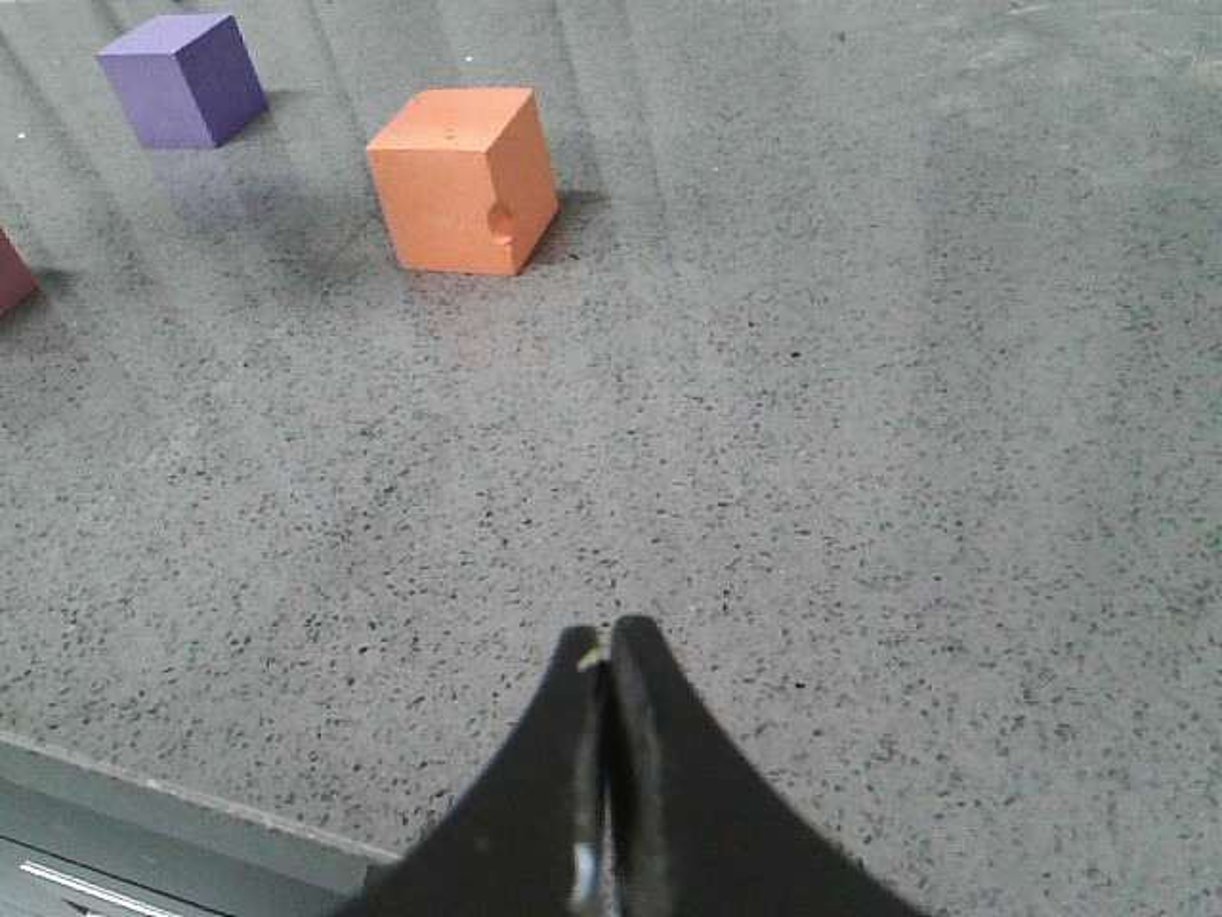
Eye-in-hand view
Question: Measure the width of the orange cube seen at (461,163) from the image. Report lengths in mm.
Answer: Approximately 78 millimeters.

